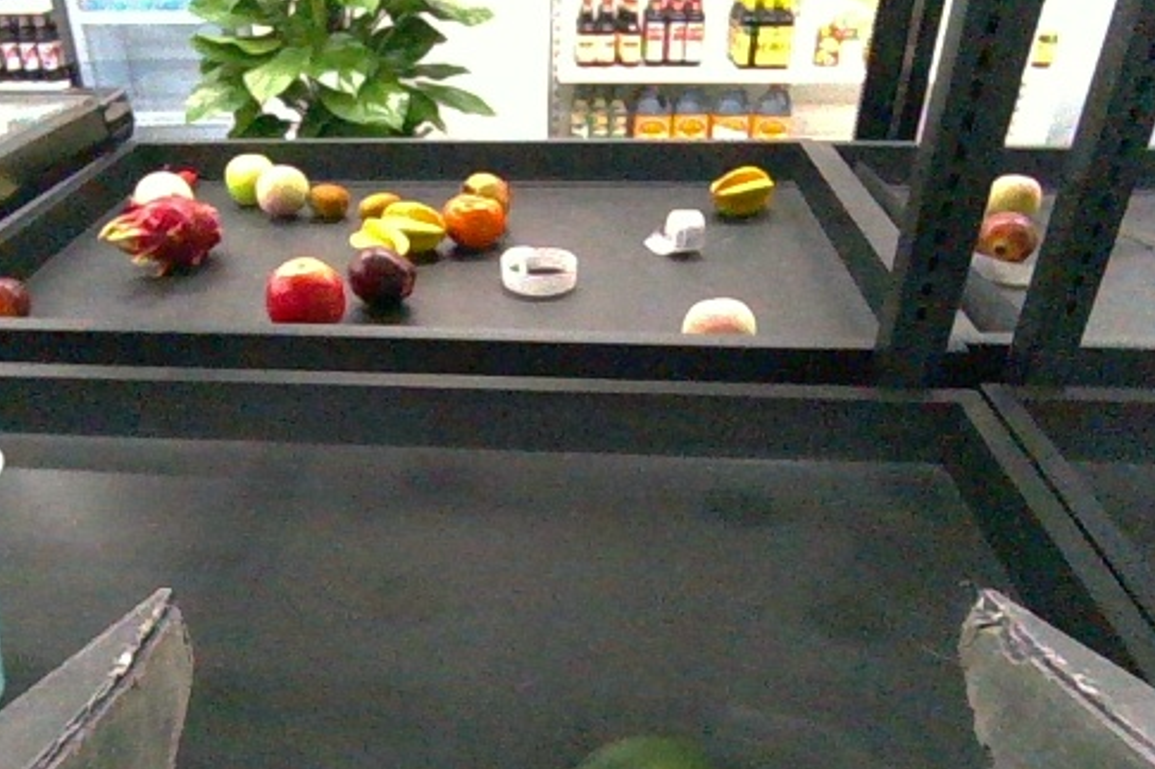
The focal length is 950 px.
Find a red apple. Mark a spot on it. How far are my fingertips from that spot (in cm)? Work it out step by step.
Where the fingertips would meet: pixel (551, 614), depth ~ 10.0 cm
Red apple: pixel (303, 294), depth ~ 112.5 cm
Ahead = object depth - fingertip depth = 112.5 - 10.0 = 102.5 cm
Right of the fingertips ~ -21.4 cm
Down from the fingertips ~ -15.0 cm
Straight-line distance = sqrt(ahead**2 + right**2 + down**2) = sqrt(102.5**2 + (-21.4)**2 + (-15.0)**2) = 105.8 cm
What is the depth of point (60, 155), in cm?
155.4
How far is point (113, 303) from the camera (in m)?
1.234
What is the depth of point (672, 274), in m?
1.253
